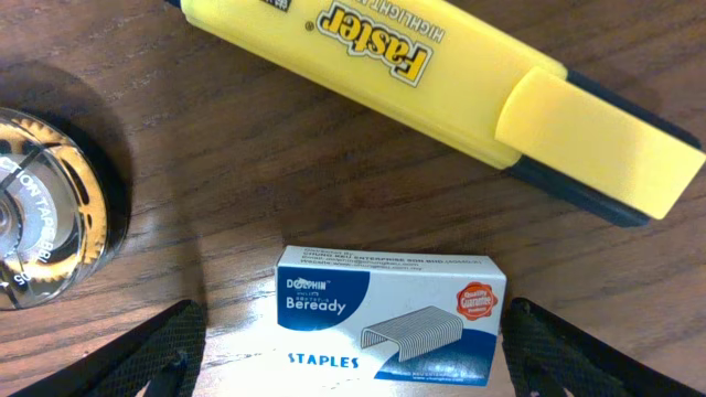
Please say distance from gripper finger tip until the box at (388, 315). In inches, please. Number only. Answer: 0.7
